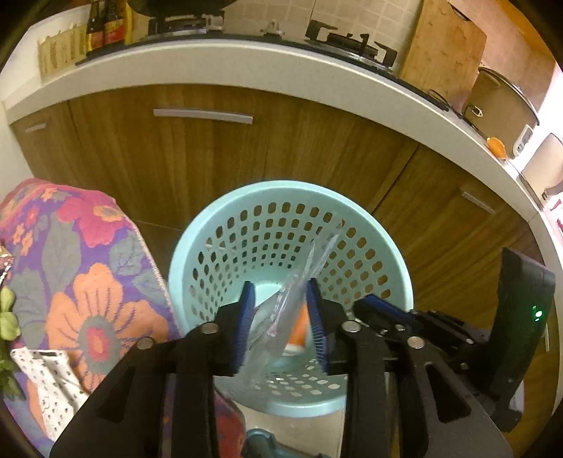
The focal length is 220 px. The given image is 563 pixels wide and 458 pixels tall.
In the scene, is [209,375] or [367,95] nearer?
[209,375]

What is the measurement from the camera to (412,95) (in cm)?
19.4

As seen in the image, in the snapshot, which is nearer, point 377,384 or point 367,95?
point 377,384

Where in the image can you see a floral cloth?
[81, 267]

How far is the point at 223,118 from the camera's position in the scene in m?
0.240

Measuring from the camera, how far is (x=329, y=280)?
0.375 meters

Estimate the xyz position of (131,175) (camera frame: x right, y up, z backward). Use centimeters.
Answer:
(-29.3, 11.3, -33.6)

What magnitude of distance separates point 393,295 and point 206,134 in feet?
1.080

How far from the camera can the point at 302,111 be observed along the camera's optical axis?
0.767 ft

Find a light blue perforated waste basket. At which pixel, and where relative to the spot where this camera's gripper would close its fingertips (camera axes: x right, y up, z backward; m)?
(197, 246), offset (-0.090, 0.020, -0.089)

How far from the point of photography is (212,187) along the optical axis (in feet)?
1.163

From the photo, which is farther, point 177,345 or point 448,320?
point 448,320

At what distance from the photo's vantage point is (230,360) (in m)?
0.064

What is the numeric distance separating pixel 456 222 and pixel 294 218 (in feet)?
1.153

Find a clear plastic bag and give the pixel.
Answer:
[277, 317]

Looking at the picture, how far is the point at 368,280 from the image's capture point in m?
0.291

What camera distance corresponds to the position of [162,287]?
0.455 ft

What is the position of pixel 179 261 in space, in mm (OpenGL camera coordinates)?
(-99, -27, -192)

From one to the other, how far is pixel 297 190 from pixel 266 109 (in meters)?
0.113

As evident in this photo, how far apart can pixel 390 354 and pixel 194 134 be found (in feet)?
1.058
